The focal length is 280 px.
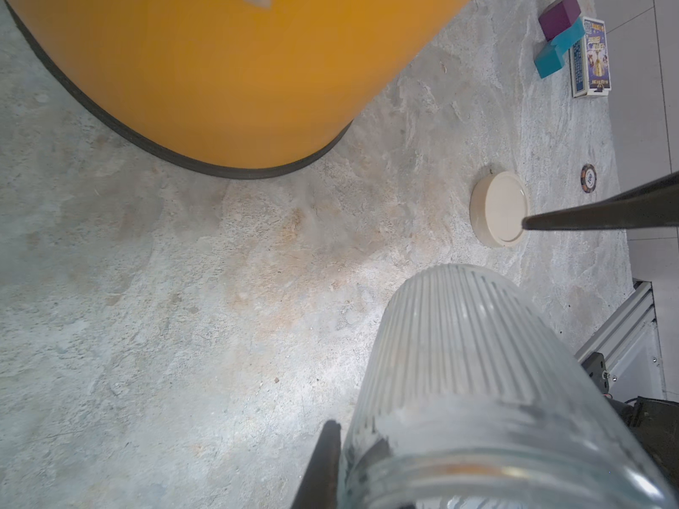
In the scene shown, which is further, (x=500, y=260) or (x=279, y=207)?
(x=500, y=260)

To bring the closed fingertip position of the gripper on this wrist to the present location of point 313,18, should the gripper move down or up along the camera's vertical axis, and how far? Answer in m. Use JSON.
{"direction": "up", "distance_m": 0.117}

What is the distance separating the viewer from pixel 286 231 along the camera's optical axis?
229 millimetres

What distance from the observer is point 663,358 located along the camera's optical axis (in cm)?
52.5

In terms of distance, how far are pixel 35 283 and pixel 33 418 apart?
72 millimetres

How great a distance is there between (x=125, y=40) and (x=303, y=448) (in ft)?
0.843

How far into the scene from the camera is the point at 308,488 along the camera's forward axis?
0.204 feet

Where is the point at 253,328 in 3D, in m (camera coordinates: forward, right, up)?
(0.217, -0.065, -0.053)

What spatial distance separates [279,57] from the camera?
0.323 ft

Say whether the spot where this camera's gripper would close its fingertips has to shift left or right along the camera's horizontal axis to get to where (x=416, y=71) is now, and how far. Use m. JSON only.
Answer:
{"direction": "right", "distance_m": 0.071}

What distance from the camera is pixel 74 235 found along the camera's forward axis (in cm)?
17.7

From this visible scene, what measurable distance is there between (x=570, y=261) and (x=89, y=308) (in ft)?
1.786

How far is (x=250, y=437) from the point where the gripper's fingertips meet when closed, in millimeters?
161

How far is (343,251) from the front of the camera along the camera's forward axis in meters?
0.249

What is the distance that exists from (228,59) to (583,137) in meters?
0.518

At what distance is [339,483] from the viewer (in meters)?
0.064

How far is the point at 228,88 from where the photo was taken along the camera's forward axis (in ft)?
0.373

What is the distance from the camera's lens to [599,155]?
0.431m

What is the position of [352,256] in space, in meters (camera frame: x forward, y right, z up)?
(0.252, 0.011, -0.002)

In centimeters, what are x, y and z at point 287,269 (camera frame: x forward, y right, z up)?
(22.9, -4.1, -1.2)

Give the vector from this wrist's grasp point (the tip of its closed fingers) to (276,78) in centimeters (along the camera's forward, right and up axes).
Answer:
(1.6, -2.8, 11.5)

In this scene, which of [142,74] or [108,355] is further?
[108,355]

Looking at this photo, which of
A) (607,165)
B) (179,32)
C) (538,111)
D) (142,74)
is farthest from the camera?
(607,165)

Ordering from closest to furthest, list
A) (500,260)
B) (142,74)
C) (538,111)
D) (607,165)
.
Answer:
(142,74) → (500,260) → (538,111) → (607,165)

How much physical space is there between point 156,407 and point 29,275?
0.102m

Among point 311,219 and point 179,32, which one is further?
point 311,219

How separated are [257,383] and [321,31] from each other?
210 millimetres
